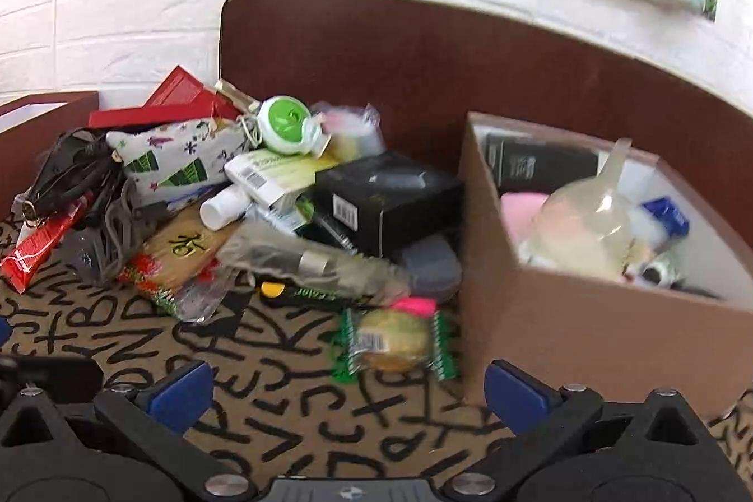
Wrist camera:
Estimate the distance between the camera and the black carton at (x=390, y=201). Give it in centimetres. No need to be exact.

34

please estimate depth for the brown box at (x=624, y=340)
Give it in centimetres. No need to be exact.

21

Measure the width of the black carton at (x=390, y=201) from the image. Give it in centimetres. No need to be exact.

12

